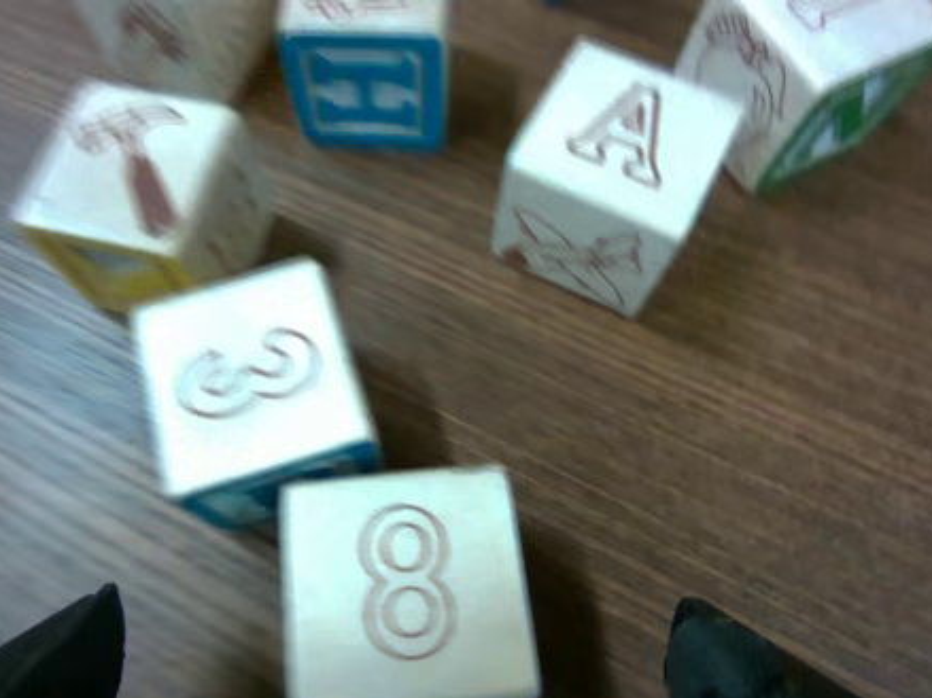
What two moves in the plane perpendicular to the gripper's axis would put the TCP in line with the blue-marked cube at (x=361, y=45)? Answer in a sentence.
Move the gripper 0.2in to the left and 2.9in up.
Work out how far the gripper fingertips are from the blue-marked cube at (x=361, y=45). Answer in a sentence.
The blue-marked cube at (x=361, y=45) is 4.0in away.
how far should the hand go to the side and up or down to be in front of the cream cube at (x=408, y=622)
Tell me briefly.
0.1in to the right and 0.2in up.
